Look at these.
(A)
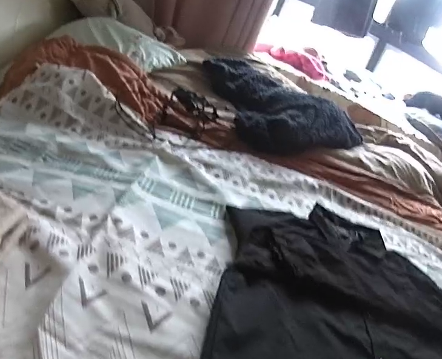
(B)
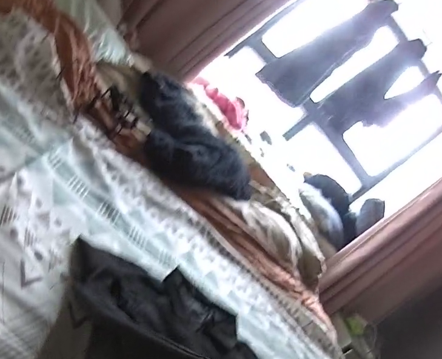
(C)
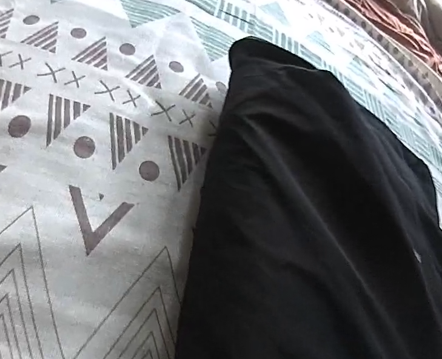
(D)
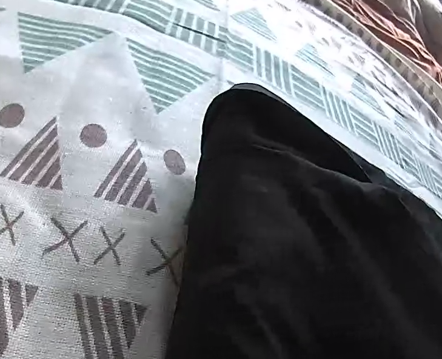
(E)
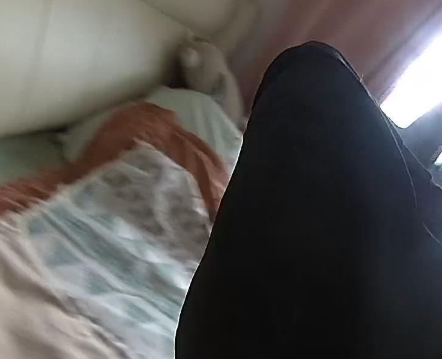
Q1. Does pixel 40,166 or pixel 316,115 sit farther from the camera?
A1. Pixel 40,166

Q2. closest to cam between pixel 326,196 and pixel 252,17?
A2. Pixel 326,196

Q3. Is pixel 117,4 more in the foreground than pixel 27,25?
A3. No

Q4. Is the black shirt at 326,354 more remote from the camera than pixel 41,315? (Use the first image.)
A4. Yes

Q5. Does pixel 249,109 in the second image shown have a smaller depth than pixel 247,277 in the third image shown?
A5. No

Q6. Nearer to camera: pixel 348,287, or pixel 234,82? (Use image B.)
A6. Pixel 348,287

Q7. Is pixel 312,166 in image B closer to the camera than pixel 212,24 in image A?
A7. No

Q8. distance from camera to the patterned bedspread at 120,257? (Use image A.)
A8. 46.2 centimetres

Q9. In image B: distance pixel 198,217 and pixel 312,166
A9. 203.0 centimetres

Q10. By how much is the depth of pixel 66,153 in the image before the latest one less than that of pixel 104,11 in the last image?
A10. 61.0 centimetres

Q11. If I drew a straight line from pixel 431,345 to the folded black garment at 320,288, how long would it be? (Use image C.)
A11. 10.8 centimetres

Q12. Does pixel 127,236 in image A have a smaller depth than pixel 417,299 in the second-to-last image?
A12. No

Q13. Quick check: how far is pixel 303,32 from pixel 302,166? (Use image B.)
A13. 105.5 centimetres

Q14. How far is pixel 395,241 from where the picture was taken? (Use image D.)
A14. 15.7 centimetres

